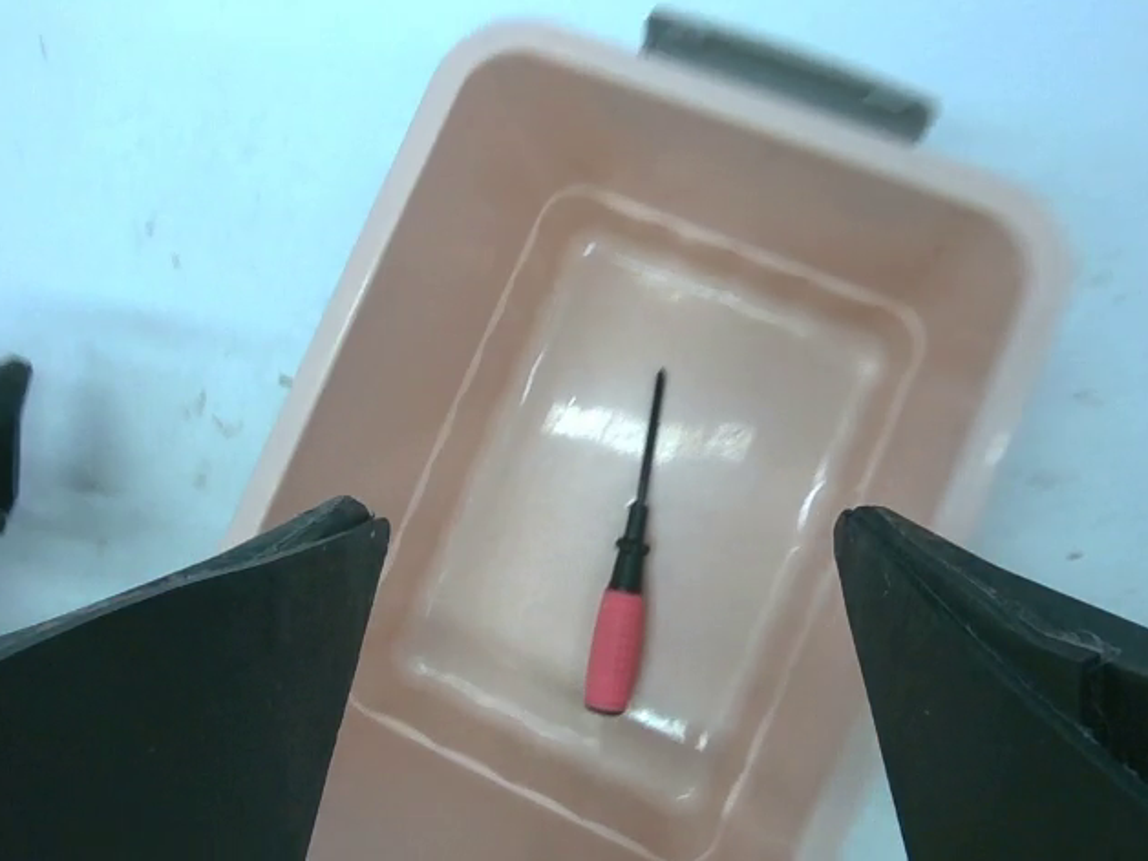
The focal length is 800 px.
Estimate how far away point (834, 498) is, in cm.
37.5
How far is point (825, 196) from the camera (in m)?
0.28
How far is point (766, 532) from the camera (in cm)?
37.8
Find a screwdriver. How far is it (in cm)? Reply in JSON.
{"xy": [618, 622], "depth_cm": 36.8}
